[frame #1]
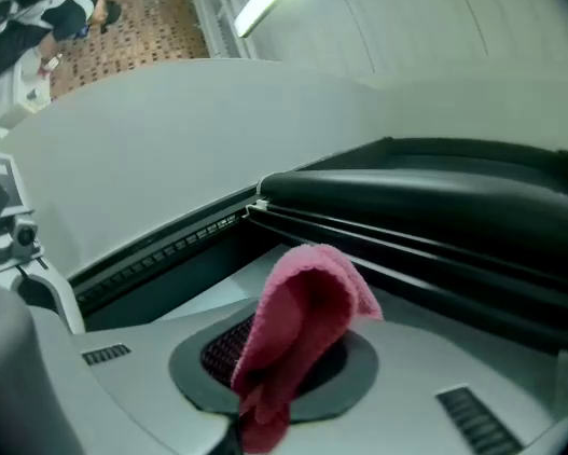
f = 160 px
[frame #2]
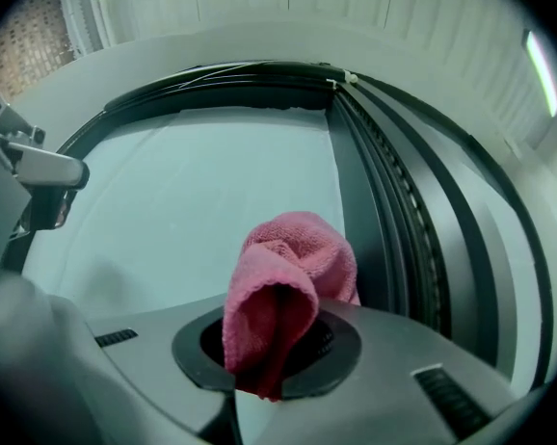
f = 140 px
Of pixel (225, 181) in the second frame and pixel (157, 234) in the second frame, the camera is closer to pixel (157, 234) in the second frame.
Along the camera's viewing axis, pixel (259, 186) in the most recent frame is 0.176 meters out.
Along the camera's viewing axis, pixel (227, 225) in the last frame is 0.147 meters out.
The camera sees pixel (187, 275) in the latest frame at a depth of 0.118 meters.
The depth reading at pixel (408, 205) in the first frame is 0.104 meters.
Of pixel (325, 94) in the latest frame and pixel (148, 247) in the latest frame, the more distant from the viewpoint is pixel (325, 94) in the latest frame.
